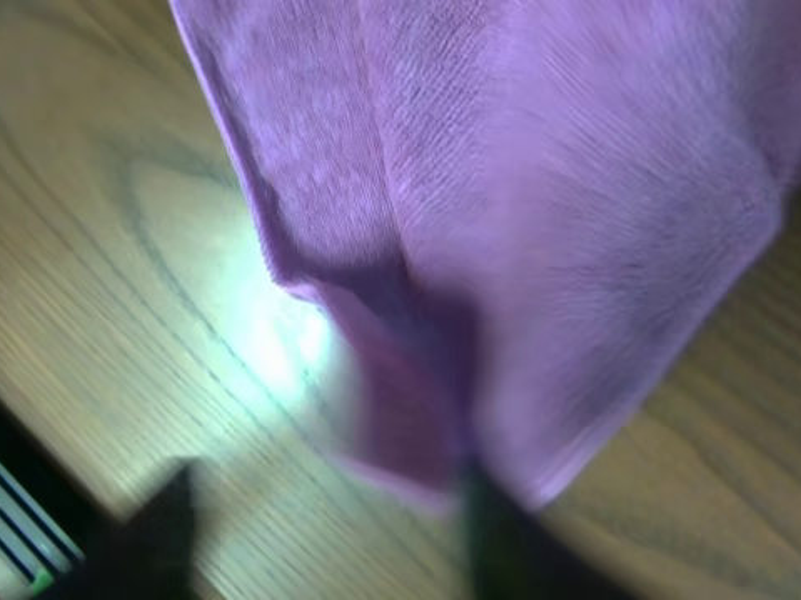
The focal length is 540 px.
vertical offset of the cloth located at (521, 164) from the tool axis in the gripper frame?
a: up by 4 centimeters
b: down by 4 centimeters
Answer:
a
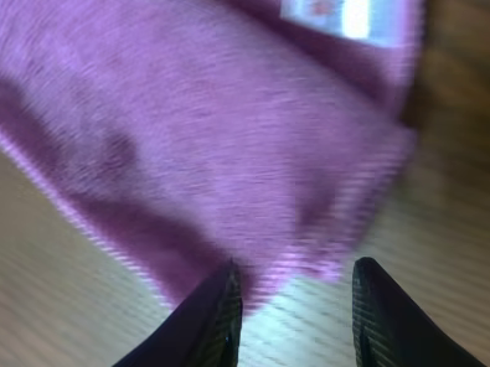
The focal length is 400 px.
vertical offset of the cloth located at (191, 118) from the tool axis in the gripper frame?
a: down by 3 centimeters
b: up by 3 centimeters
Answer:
b
